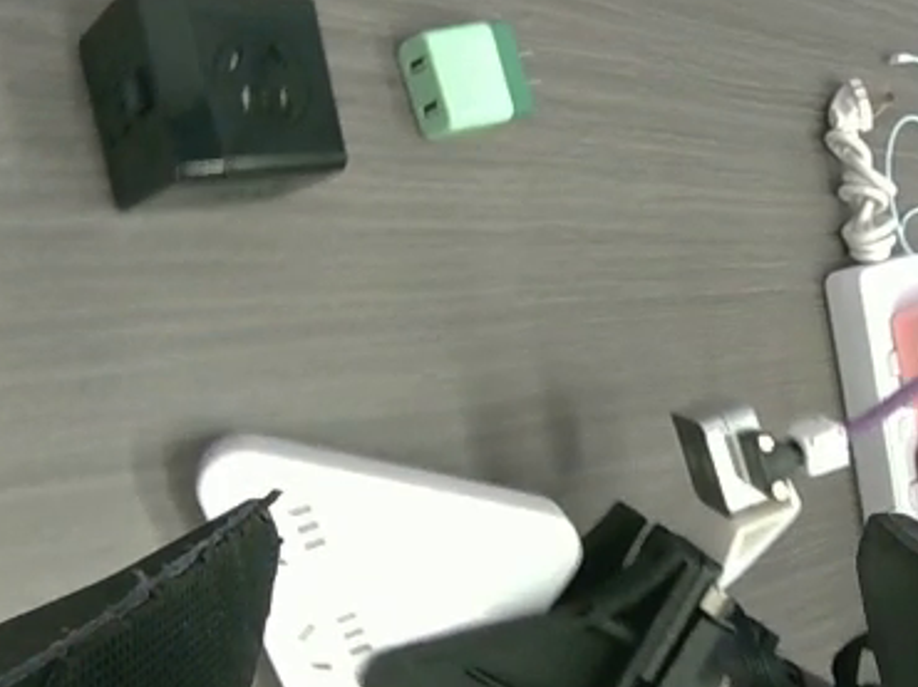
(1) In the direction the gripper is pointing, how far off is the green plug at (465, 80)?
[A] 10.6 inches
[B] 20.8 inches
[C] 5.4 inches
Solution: A
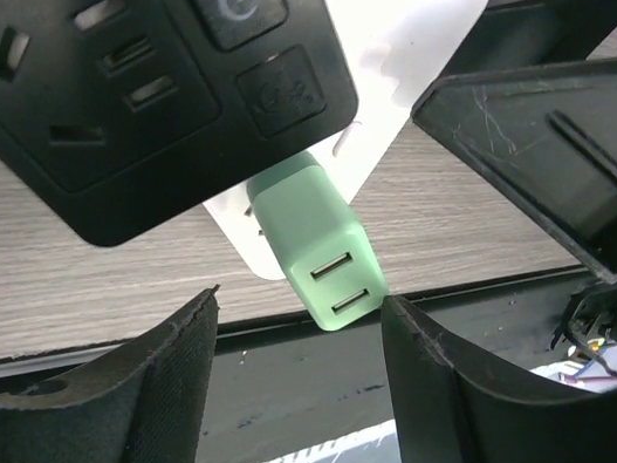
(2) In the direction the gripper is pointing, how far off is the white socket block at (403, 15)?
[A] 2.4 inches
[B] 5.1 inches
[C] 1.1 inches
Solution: A
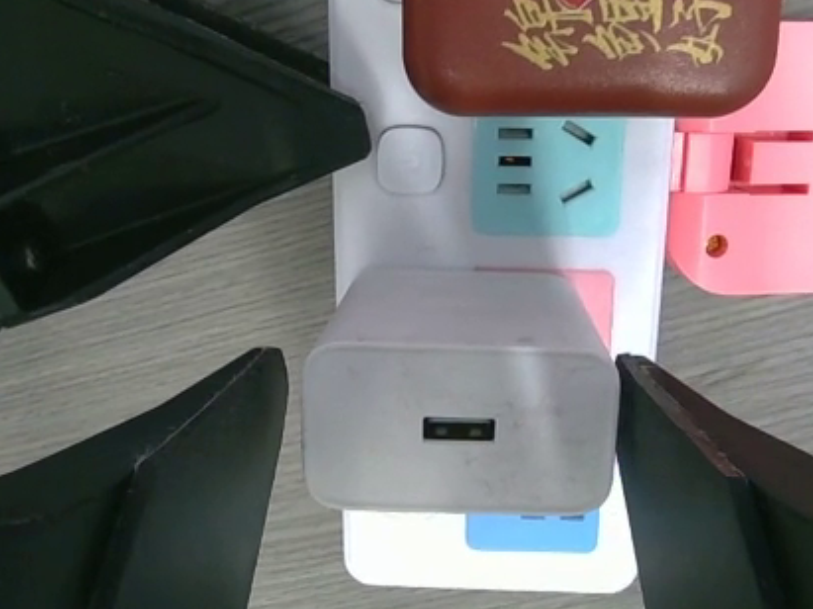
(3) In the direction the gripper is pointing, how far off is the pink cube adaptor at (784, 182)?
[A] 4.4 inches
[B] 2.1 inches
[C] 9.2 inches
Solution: B
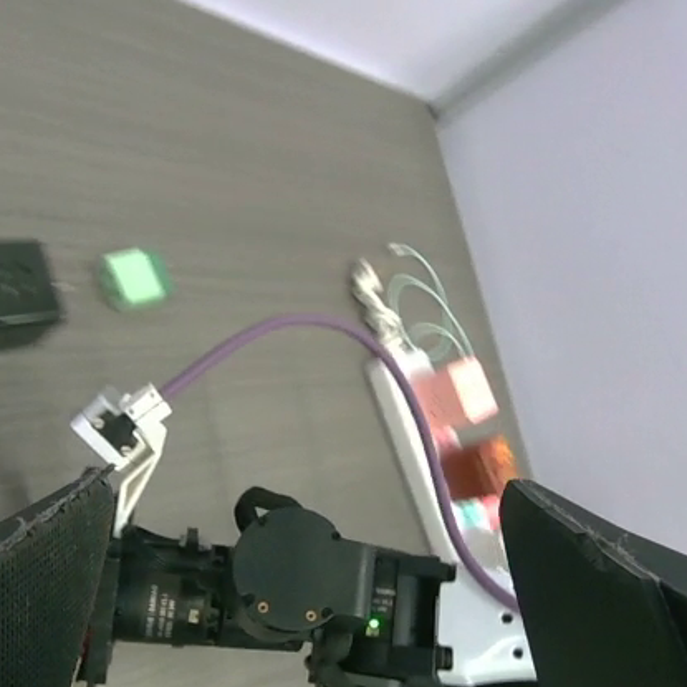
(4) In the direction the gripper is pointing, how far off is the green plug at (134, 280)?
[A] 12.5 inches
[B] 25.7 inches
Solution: A
